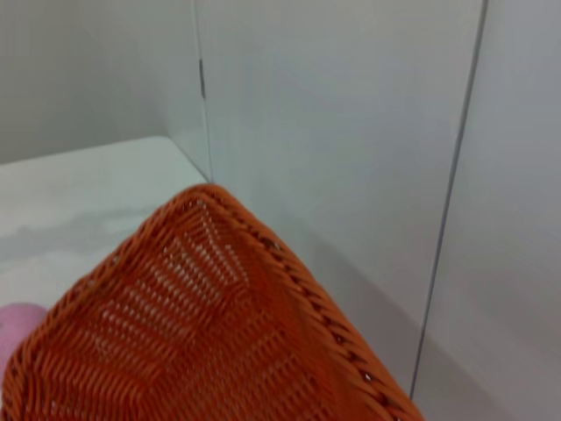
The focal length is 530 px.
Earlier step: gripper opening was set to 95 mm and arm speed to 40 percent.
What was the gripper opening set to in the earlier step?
The gripper opening was set to 95 mm.
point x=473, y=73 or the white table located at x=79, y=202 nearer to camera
Of point x=473, y=73 and the white table located at x=79, y=202, the lower depth value goes to point x=473, y=73.
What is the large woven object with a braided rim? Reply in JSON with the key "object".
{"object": "basket"}
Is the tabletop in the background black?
No, it's white.
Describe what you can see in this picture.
A woven orange-red container fills the lower part of the view, with a pink rounded thing at the left edge, a white tabletop behind, and plain pale panels on the right.
